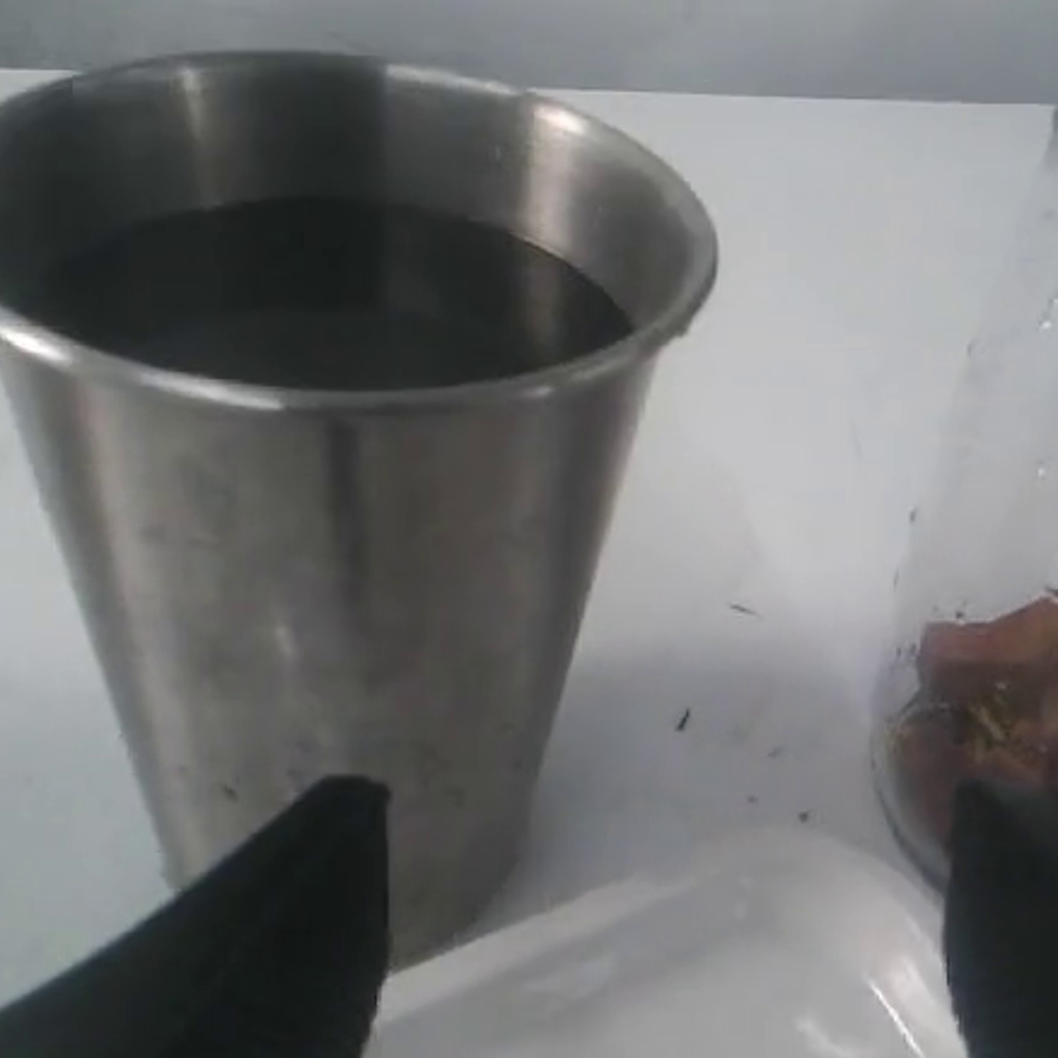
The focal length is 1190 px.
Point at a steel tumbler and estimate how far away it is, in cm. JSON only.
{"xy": [324, 486], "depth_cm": 11.9}
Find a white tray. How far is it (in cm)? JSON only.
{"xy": [677, 1025], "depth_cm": 19.4}
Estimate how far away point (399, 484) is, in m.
0.12
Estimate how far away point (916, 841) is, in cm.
22.6
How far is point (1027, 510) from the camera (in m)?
0.18
